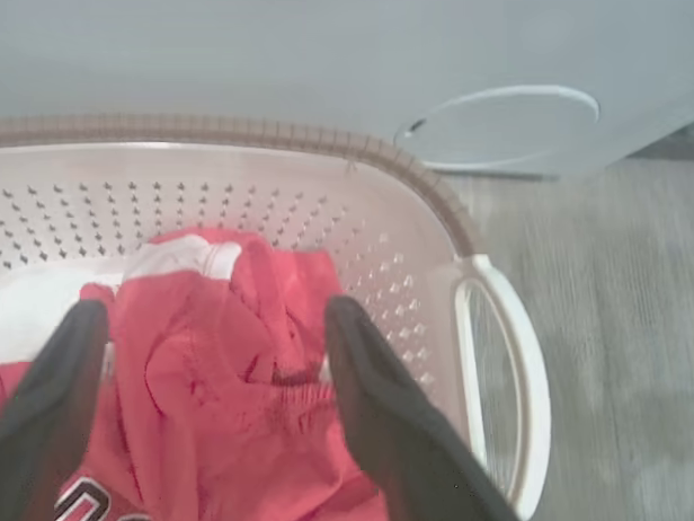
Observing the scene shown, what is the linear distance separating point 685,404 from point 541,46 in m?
0.35

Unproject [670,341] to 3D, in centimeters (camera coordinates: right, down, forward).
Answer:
(26.9, 6.9, 51.8)

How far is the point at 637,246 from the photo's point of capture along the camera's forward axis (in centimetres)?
53.1

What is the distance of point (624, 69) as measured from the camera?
34.1 centimetres

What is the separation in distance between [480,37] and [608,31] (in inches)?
2.43

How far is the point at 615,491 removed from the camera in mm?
463

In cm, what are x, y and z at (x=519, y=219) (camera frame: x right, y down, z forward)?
(13.9, -3.4, 49.4)

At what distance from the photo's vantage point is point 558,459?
0.45 m

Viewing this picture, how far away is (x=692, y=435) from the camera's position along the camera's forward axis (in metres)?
0.50

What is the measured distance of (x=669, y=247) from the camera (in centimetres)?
54.3

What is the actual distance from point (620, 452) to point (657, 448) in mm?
36

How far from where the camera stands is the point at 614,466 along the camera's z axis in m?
0.47

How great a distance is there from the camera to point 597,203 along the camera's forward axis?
1.731ft
